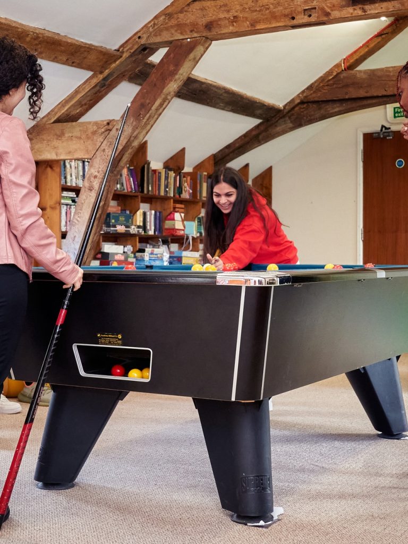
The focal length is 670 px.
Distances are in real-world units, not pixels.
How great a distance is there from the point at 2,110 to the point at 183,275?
75 cm

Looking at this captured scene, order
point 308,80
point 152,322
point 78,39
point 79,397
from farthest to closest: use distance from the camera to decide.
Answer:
point 308,80
point 78,39
point 79,397
point 152,322

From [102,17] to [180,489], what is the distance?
4047mm

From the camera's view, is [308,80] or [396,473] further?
[308,80]

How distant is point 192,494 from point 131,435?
956 millimetres

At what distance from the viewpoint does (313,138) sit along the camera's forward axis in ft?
29.1

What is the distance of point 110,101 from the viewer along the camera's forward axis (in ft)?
20.9

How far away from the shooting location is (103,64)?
5801 mm

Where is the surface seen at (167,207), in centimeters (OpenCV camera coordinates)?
(-43, -76, 783)

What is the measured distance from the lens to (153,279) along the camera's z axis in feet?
6.91

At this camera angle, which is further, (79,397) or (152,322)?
(79,397)

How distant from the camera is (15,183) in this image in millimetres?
1936

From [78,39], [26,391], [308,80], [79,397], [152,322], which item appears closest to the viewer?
[152,322]

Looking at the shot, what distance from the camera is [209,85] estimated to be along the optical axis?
22.2ft

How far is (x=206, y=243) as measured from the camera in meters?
3.88

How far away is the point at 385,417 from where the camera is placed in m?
3.29

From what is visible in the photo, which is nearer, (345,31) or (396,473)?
(396,473)

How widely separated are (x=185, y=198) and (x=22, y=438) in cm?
596

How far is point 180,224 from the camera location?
25.6ft

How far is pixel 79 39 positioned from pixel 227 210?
8.67 ft

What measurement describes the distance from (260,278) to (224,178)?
1.76m

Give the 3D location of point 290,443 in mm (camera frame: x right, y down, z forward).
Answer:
(424, 841, 3275)

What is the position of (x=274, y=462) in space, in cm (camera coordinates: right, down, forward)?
(31, 84, 294)
